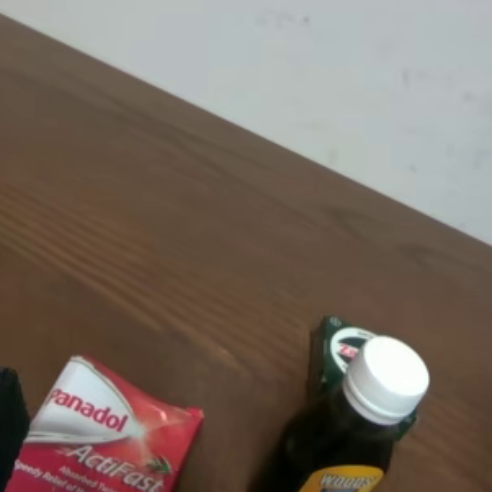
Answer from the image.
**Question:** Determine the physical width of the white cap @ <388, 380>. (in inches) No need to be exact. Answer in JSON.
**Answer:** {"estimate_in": 1}

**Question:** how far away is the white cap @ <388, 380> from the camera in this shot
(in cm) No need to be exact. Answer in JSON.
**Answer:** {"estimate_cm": 20}

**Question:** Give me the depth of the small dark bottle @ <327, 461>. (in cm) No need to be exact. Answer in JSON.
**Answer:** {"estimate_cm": 22}

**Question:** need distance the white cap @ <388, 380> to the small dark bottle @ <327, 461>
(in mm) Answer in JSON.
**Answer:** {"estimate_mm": 47}

